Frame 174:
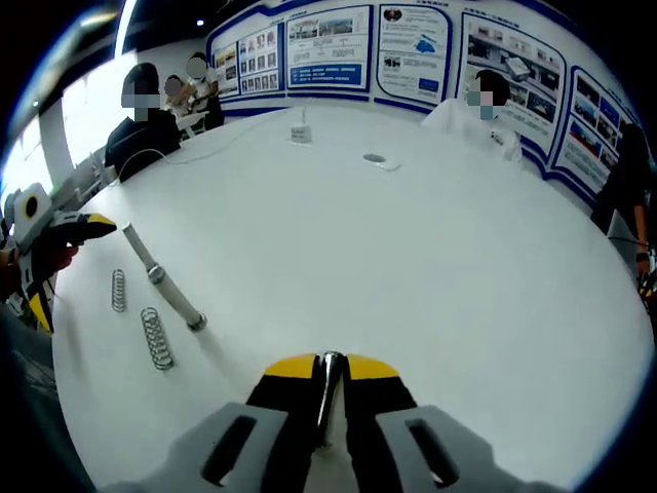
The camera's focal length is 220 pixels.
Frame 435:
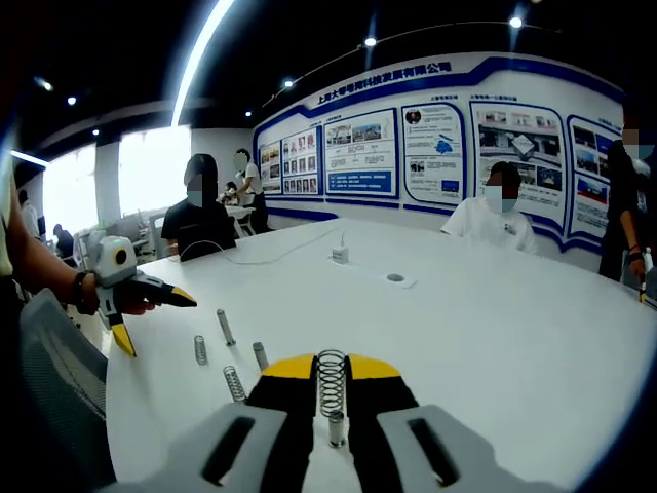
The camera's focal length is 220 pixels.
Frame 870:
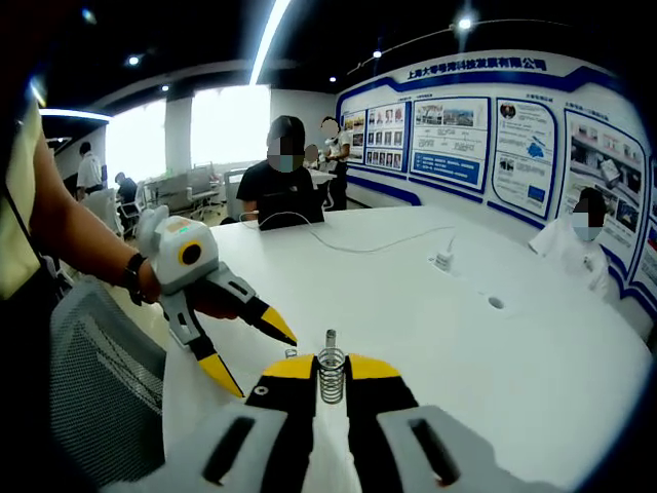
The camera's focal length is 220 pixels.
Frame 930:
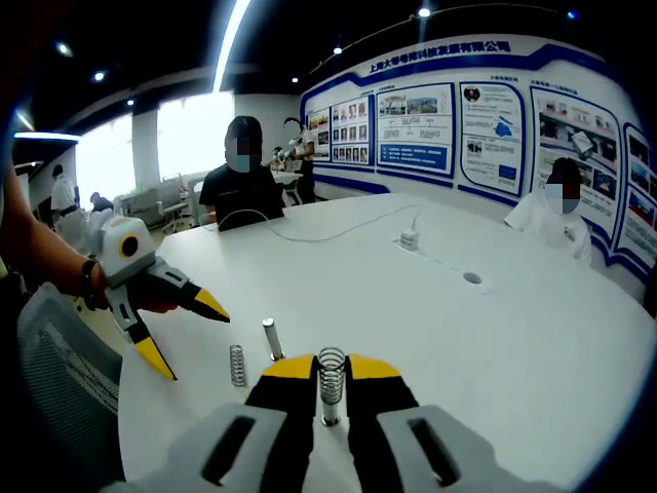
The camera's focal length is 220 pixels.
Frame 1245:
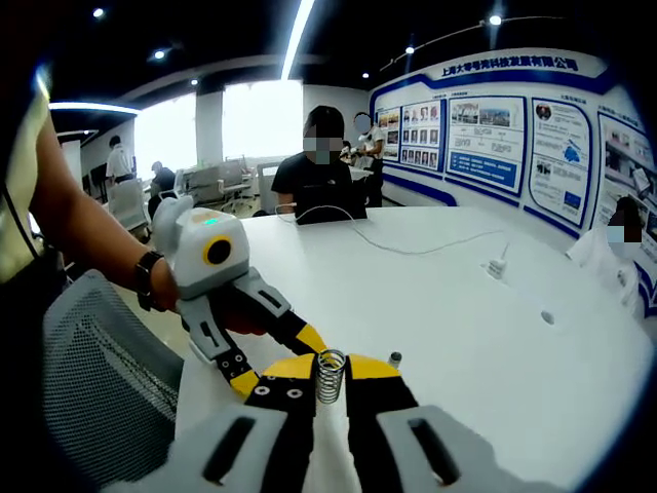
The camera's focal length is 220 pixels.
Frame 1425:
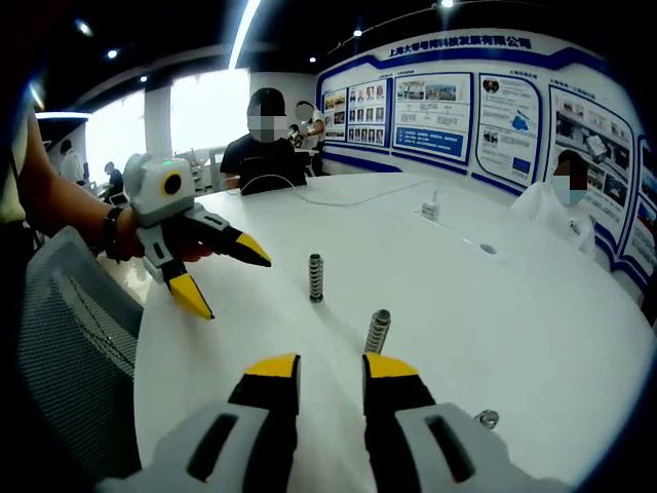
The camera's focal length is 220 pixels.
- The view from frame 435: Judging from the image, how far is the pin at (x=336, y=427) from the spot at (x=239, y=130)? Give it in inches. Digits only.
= 219.4
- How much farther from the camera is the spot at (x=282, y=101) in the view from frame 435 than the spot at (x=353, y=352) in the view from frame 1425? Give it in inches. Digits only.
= 123.7
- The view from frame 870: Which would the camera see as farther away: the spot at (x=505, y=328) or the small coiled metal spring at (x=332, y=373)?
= spot at (x=505, y=328)
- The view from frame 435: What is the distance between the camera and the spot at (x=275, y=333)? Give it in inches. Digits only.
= 12.1
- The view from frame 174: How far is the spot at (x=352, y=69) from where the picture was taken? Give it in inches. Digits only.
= 63.3
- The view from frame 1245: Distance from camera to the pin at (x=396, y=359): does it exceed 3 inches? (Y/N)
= Y.
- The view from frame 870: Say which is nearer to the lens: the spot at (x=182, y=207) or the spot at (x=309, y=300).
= spot at (x=309, y=300)
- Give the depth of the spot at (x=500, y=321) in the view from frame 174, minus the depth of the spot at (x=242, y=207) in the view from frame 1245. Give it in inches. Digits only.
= -138.8
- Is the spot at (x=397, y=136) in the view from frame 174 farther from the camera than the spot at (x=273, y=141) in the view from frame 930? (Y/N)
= N.
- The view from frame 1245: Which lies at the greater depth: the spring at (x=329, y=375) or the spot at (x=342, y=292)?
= spot at (x=342, y=292)
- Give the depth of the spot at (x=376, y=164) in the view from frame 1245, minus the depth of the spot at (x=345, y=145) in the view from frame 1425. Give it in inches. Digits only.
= -56.4
